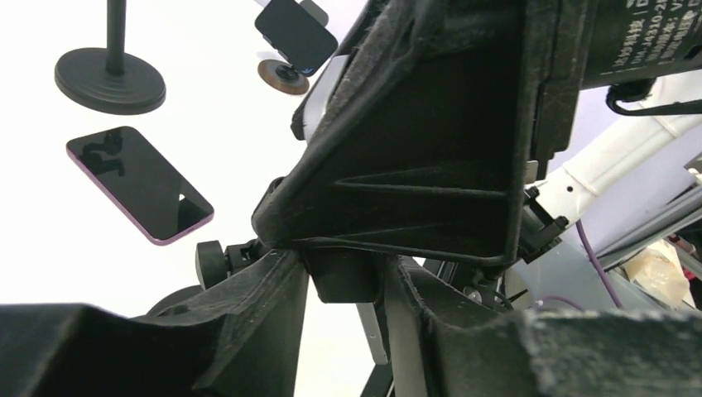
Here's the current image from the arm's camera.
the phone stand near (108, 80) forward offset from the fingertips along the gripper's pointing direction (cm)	29.0
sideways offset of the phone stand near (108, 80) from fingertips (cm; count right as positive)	-28.9
